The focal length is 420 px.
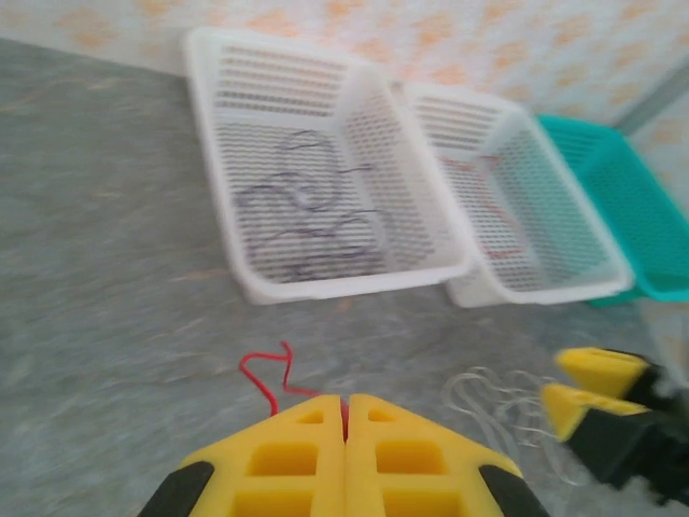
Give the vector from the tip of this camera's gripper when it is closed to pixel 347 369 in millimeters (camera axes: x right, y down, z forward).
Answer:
(7, 82, 354)

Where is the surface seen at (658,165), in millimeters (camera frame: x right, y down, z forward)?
(595, -176, 782)

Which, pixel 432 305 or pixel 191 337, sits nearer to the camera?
pixel 191 337

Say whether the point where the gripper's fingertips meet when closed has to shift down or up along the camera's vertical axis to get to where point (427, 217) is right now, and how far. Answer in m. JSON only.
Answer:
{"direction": "up", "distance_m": 0.085}

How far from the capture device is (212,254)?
45.4cm

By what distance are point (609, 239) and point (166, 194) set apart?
0.583 metres

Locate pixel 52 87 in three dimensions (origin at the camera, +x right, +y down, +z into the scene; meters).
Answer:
(-0.330, -0.198, 0.482)

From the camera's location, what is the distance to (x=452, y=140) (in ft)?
2.301

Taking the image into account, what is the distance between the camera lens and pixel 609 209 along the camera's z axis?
2.681ft

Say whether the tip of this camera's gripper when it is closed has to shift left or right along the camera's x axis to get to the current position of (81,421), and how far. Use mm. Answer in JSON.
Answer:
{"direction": "left", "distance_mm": 207}

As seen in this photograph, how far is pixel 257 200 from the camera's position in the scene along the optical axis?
50.6cm

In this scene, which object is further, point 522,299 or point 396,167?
point 396,167

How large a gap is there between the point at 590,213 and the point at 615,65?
11.80 inches

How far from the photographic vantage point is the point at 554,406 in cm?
31.7

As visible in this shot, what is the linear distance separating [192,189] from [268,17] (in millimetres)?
241

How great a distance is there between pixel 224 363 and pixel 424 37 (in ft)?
1.679

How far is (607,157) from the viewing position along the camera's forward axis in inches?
32.32

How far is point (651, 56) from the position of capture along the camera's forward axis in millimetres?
705

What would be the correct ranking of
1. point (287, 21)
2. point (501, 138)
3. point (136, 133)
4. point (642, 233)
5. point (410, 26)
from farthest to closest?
point (642, 233)
point (501, 138)
point (410, 26)
point (287, 21)
point (136, 133)

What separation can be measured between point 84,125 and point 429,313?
0.459 m

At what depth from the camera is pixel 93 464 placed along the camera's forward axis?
322 millimetres

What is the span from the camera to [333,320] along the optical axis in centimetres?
47.1

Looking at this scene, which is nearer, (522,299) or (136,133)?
(522,299)

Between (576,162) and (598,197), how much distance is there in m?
0.082

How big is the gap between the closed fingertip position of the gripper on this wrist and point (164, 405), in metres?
0.322

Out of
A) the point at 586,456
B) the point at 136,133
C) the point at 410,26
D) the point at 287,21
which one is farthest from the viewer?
the point at 410,26

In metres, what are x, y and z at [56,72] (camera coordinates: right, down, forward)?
(-0.334, -0.221, 0.496)
